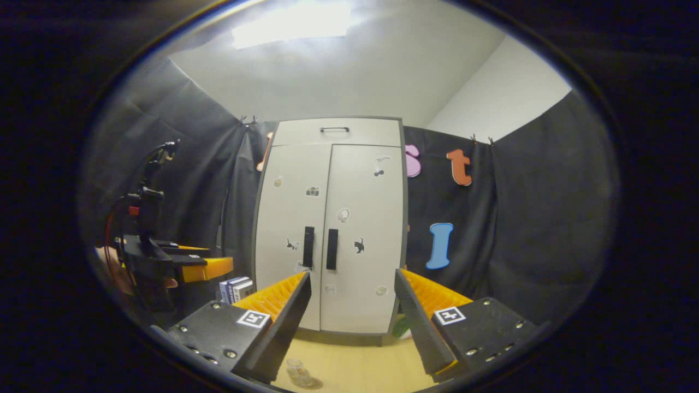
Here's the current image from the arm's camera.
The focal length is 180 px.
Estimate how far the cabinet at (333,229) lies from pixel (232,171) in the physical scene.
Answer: I get 94.7cm.
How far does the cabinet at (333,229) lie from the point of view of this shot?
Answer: Roughly 55.5cm from the viewpoint.
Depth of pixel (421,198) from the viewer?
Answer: Somewhere near 94.6cm.
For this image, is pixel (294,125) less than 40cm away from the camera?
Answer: no
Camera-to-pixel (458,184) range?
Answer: About 96.3cm.
